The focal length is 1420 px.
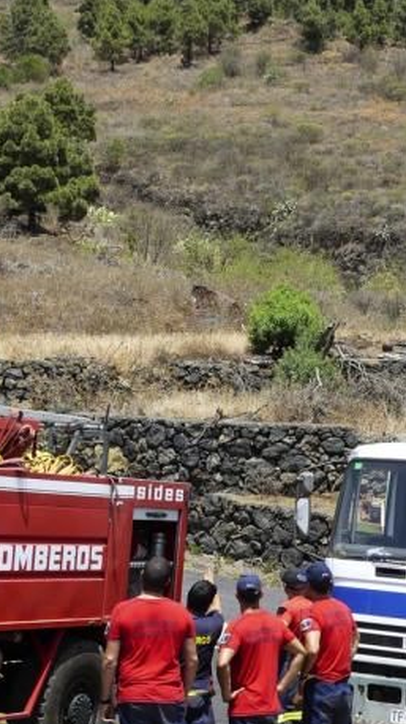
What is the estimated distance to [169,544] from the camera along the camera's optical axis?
11286mm

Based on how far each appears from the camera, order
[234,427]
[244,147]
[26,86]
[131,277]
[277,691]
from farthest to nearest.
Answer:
[26,86] > [244,147] > [131,277] > [234,427] > [277,691]

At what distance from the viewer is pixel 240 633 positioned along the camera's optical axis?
8.65 meters

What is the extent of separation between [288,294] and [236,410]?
4756mm

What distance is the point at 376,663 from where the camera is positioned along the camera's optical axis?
9801 mm

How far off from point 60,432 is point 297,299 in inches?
313

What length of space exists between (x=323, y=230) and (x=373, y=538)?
36.3 meters

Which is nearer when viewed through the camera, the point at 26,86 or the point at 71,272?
the point at 71,272

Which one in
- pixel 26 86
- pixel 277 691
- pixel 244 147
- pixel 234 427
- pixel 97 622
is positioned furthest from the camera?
pixel 26 86

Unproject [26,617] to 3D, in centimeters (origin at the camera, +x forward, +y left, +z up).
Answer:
(954, 118, -169)

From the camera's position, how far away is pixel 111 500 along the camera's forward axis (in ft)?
34.0

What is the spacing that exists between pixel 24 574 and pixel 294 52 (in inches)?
2586

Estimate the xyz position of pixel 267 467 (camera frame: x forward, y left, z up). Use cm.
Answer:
(2198, -100, -162)

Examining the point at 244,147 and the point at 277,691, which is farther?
the point at 244,147

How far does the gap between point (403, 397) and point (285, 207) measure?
22.4 m

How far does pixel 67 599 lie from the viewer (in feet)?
32.7

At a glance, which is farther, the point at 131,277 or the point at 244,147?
the point at 244,147

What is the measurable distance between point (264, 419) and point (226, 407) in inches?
42.8

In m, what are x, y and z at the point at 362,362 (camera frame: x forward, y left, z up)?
(27.83, -3.12, -0.02)

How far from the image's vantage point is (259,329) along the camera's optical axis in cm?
2839

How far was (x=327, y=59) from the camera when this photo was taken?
72.0 m

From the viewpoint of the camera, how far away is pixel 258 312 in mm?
28677

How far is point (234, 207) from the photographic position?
4862 cm
